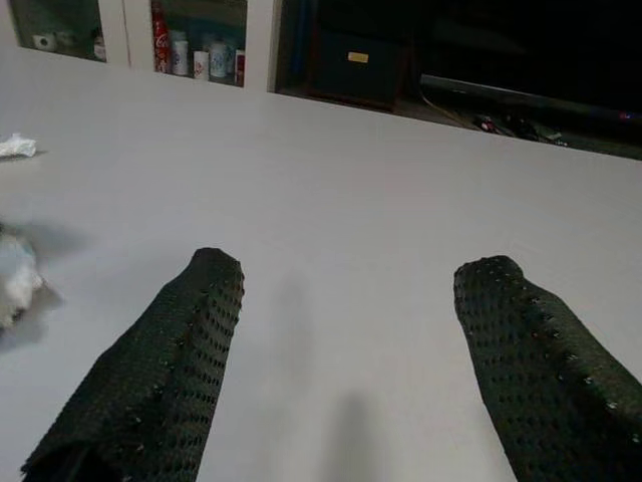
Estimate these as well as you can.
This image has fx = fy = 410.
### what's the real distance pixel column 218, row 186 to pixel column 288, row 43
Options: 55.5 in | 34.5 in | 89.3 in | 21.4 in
34.5 in

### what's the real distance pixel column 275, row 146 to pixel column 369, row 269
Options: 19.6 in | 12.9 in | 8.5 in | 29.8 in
8.5 in

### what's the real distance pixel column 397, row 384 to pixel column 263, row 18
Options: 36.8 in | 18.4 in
36.8 in

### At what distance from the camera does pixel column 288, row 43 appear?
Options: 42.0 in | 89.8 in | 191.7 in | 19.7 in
42.0 in

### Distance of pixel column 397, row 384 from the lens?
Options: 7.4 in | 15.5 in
7.4 in

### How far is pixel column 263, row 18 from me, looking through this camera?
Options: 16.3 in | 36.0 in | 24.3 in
36.0 in

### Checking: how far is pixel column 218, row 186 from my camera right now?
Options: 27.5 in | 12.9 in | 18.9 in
12.9 in

